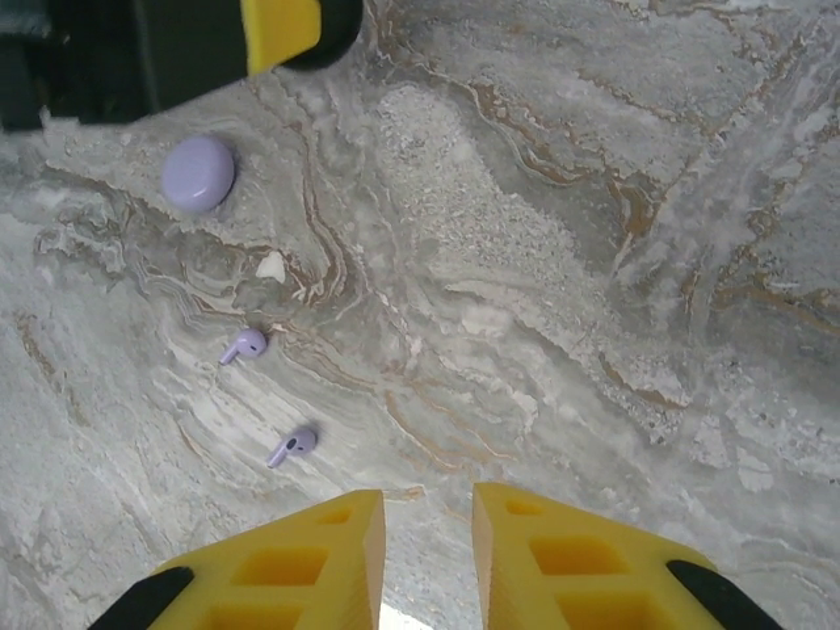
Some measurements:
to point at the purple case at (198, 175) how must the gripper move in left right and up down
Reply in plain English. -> Jog 13.6 centimeters left and 1.7 centimeters up.
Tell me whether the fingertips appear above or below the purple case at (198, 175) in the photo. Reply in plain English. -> The fingertips appear below the purple case at (198, 175) in the photo.
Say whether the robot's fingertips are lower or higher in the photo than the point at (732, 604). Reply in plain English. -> The robot's fingertips are higher in the photo.
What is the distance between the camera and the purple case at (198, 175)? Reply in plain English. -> Estimated at 31.1 centimeters.
